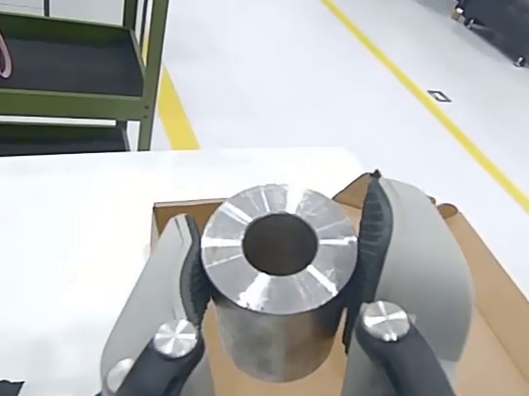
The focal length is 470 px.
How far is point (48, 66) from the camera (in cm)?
105.2
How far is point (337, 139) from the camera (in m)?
1.938
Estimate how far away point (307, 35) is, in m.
2.622
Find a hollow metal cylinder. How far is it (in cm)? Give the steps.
Location: (301, 285)
Endpoints: (210, 283), (347, 283)
Span in the image = 347 - 210 = 137 px
Real span ≈ 3.1 cm
Distance = focal length * real span / span in the image = 470 * 3.1 / 137 = 10.6 cm
